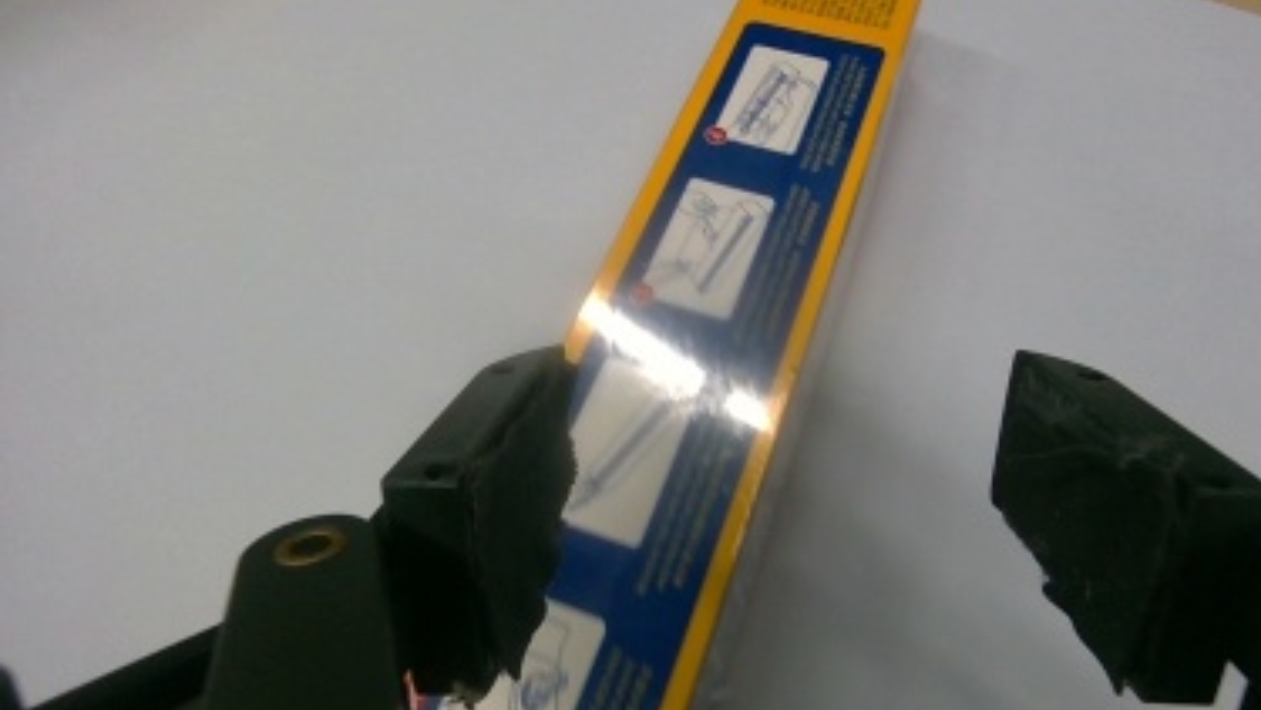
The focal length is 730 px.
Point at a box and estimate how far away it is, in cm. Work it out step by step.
Location: (691, 338)
Opposite edges: (574, 333), (789, 401)
Apparent size = √((789 − 574)² + (401 − 333)²) = 225 px
Actual size ≈ 5.0 cm
Distance from the camera = focal length × actual size / apparent size = 730 × 5.0 / 225 = 16.2 cm
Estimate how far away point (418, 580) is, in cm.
7.3
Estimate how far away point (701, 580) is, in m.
0.138
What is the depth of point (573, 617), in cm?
13.5
